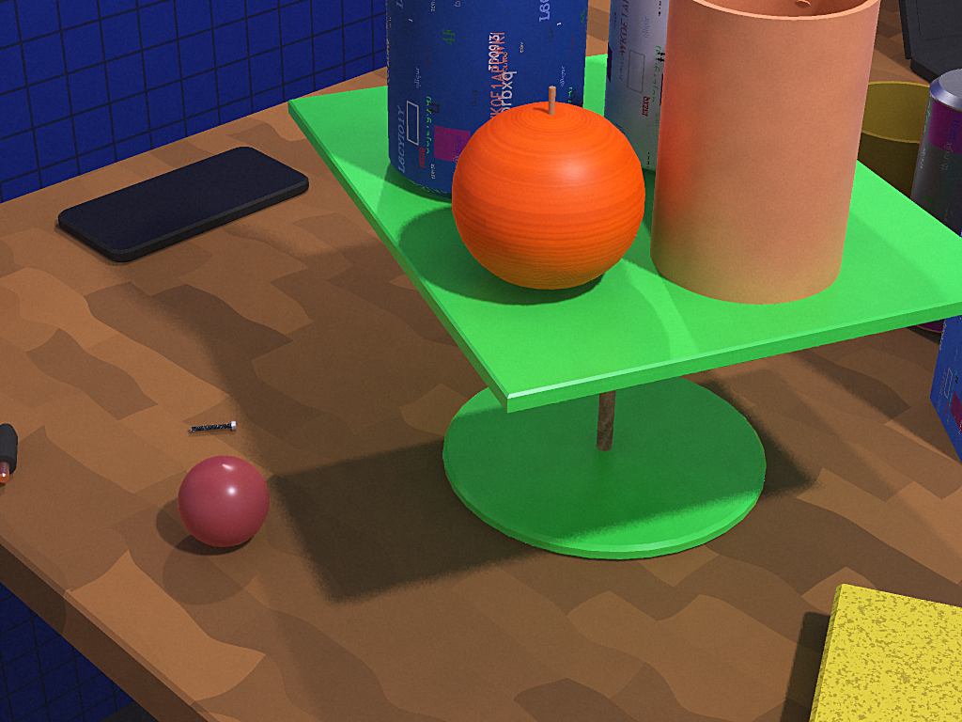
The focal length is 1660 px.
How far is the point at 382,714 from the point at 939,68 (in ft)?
2.372

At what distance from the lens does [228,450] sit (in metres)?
0.789

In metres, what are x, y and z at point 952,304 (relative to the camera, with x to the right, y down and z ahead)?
(0.179, -0.022, 0.629)

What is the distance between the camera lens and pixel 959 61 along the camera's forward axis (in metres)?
1.179

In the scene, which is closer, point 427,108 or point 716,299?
point 716,299

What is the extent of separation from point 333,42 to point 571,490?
2.507ft

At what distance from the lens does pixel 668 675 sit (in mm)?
664

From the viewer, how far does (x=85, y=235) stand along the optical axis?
0.953 metres

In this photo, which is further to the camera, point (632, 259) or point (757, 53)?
point (632, 259)

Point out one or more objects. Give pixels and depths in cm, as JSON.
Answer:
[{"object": "bolt", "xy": [214, 427], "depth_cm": 80.1}, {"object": "phone", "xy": [181, 203], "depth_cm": 98.6}]

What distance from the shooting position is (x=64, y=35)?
1.227 meters

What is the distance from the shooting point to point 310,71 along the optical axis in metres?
1.416

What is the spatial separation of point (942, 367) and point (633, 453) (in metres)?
0.164

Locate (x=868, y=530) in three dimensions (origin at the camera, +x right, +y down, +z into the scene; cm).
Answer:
(17.4, 7.6, 74.5)

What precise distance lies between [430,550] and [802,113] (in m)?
0.261

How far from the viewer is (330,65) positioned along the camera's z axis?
1429 mm

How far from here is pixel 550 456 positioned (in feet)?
2.544

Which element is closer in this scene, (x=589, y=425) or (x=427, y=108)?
(x=427, y=108)
